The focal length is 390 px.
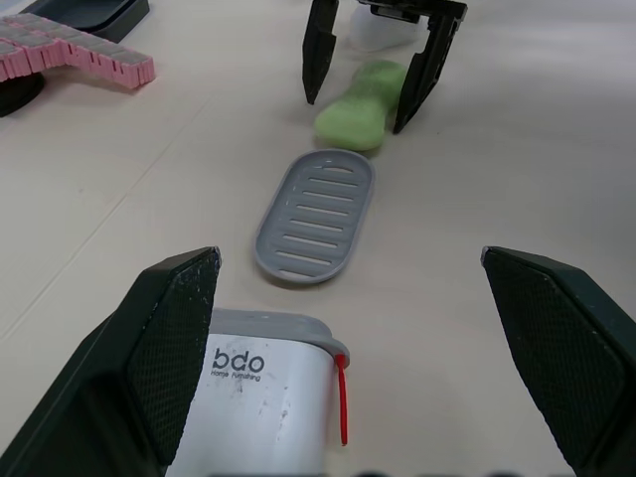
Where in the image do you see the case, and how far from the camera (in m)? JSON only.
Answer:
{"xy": [263, 407], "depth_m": 0.135}

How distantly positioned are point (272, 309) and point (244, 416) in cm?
7.3

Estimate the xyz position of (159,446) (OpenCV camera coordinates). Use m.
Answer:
(-0.028, 0.036, 0.066)

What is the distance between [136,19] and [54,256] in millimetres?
312

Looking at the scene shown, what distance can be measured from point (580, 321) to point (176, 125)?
1.007 ft

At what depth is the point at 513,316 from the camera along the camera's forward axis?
0.292 ft

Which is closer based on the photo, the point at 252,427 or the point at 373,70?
the point at 252,427

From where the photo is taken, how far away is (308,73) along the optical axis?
278 millimetres

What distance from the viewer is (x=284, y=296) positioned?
0.206 m

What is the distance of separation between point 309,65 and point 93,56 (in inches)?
7.70

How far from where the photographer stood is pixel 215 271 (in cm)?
10.1

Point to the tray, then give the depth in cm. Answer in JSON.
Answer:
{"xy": [316, 213], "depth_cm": 23.6}

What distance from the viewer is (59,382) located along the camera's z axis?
57 mm

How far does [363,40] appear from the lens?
0.344 metres

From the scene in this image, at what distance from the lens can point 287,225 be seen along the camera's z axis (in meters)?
0.233

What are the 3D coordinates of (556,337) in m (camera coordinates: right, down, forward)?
(0.045, 0.019, 0.073)

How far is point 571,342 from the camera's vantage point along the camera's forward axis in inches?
2.67

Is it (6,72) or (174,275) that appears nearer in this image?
(174,275)

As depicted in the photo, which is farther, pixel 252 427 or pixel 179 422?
pixel 252 427
